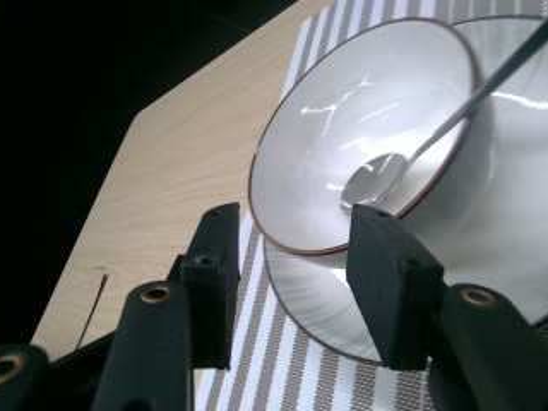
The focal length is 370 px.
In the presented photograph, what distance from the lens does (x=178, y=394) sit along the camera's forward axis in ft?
0.155

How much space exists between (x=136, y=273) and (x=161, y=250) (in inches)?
2.03

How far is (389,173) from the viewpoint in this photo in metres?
0.183

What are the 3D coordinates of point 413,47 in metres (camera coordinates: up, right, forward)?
(0.068, 0.060, 0.161)

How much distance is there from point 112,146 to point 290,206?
4.230ft

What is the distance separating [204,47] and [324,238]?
1577 millimetres

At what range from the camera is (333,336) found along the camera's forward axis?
177 mm

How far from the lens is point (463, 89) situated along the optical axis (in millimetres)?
133

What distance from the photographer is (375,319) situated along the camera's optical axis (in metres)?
0.083

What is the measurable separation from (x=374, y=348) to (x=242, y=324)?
0.124 metres

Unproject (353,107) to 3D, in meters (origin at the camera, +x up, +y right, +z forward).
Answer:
(0.052, 0.041, 0.197)

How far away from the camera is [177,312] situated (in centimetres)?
6.3

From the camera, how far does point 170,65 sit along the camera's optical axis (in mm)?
1476

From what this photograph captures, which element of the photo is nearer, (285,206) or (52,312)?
(285,206)

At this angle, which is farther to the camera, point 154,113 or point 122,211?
point 154,113

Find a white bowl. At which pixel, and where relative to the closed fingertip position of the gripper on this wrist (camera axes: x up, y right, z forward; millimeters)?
[350,129], offset (48, 37, 91)

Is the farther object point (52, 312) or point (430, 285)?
point (52, 312)

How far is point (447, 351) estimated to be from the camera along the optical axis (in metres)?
0.064
